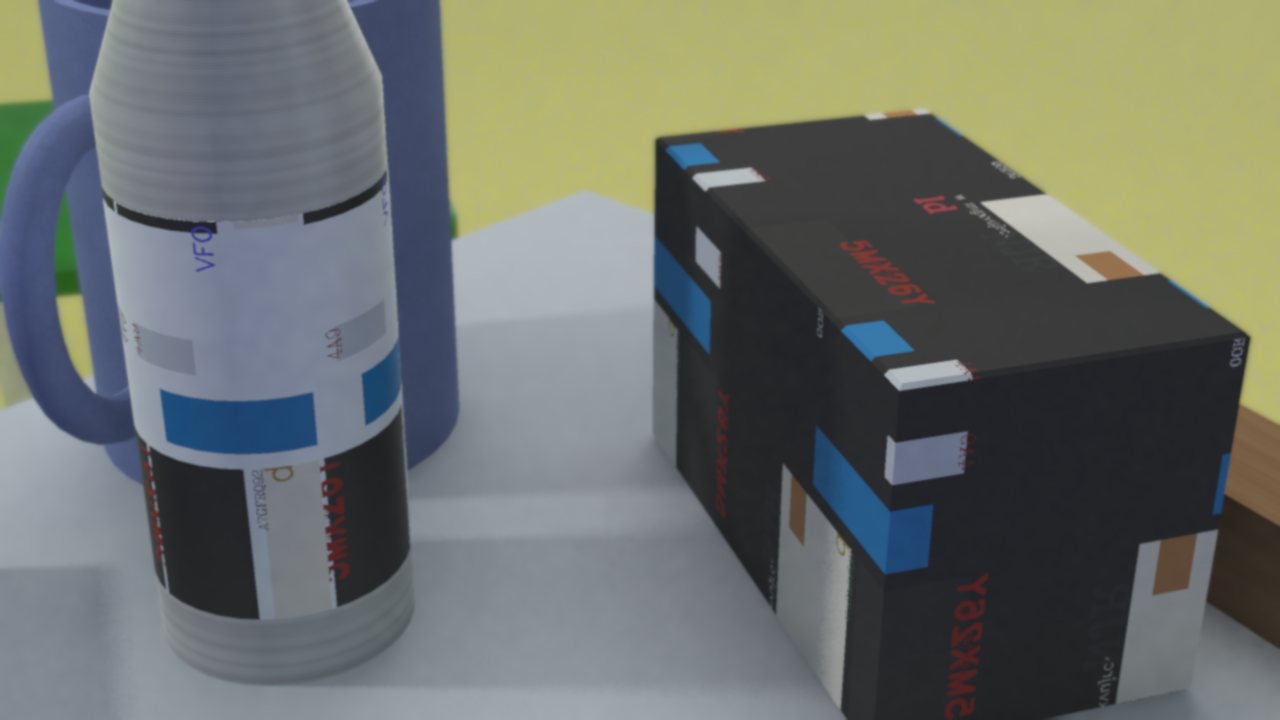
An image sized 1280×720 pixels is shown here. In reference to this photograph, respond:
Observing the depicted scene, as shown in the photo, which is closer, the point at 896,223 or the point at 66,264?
the point at 896,223

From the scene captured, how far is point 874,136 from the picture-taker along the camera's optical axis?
390mm

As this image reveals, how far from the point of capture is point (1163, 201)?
2756 millimetres

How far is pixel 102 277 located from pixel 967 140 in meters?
0.188

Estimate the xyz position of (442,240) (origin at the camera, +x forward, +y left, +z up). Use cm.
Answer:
(40.2, 4.4, 2.7)

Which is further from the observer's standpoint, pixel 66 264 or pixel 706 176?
pixel 66 264

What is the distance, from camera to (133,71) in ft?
0.951

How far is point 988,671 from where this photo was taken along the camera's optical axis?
31.7cm

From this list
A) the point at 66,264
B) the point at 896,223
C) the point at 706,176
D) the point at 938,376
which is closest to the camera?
the point at 938,376

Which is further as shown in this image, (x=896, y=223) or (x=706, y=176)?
(x=706, y=176)

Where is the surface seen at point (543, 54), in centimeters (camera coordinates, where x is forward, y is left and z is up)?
(342.9, 18.4, 58.4)

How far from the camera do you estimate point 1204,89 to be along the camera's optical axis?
3.251 m

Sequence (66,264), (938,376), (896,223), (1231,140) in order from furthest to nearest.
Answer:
(1231,140) → (66,264) → (896,223) → (938,376)

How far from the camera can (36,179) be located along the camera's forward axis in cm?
33.6

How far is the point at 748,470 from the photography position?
360 mm

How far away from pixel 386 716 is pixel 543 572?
5.5 cm

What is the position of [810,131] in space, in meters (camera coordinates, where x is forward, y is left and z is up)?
(0.393, -0.037, 0.050)

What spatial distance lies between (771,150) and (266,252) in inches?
4.95

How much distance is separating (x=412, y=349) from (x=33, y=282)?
88 mm

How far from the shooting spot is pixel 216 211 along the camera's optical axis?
11.55 inches

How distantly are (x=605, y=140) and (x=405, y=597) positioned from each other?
2.677 metres

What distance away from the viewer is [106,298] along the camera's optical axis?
15.12 inches

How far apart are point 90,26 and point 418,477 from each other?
0.397 ft
